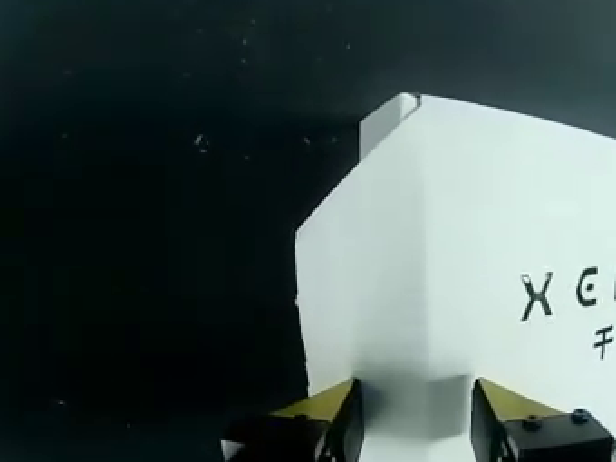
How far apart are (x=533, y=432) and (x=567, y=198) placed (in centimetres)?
8.7

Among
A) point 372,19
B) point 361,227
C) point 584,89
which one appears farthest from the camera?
point 584,89

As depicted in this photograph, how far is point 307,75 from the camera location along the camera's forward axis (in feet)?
0.42

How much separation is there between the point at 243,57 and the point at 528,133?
4.00 inches

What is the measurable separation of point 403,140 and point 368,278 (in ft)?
0.14

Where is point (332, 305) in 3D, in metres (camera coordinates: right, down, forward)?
(0.008, 0.024, 0.122)

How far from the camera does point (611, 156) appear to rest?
116 mm

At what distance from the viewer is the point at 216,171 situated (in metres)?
0.13

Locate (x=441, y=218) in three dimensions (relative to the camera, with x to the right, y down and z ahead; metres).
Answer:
(0.037, -0.004, 0.101)

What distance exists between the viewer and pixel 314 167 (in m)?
0.13

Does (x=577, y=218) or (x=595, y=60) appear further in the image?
(x=595, y=60)

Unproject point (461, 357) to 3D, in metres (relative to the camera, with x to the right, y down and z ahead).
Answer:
(0.044, 0.038, 0.102)

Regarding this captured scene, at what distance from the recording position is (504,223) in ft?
0.34

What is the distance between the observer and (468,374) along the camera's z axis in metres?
0.10

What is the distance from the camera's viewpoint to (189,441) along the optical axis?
0.13 m

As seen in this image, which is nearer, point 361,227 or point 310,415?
point 310,415

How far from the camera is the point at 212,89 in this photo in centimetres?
12.4

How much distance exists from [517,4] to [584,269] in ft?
0.44

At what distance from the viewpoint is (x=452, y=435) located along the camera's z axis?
4.04 inches

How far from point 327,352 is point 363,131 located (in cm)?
7.7

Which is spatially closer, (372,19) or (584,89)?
(372,19)

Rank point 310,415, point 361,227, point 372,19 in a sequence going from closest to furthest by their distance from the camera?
point 310,415 < point 361,227 < point 372,19

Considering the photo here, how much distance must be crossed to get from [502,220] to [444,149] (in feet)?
0.10
